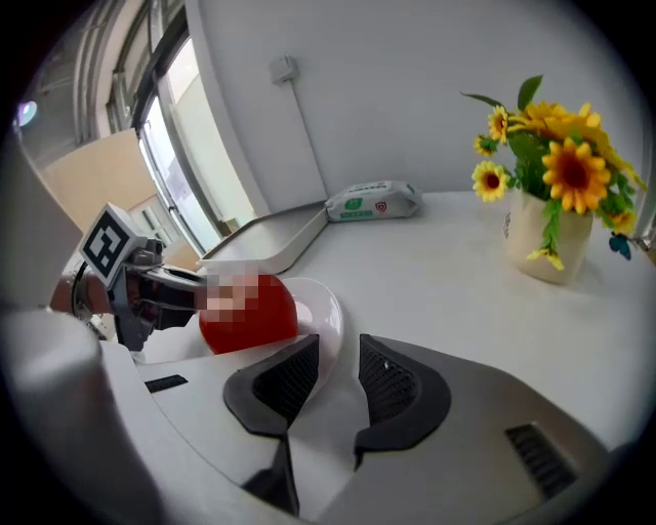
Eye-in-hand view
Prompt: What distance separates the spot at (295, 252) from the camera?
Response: 254mm

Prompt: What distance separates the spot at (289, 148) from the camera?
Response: 482mm

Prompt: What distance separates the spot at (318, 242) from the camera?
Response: 292mm

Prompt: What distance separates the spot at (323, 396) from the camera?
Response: 94mm

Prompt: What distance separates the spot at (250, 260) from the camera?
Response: 254mm

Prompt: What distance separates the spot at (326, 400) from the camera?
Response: 91mm

